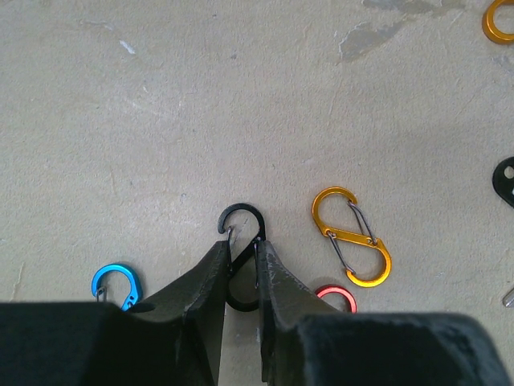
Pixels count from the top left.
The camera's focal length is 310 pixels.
> Would moving the gripper leftward in the image take it from the orange S-clip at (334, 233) toward the blue clip?
Yes.
> After giving the photo a quarter turn to the right, is the gripper below or above the orange S-clip?
Above.
> Treated as a south-up map, would the blue clip lie to the north of the orange S-clip?
Yes.
> Which way should the blue clip be pushed to move it toward the middle of the photo, left or right?
Right.
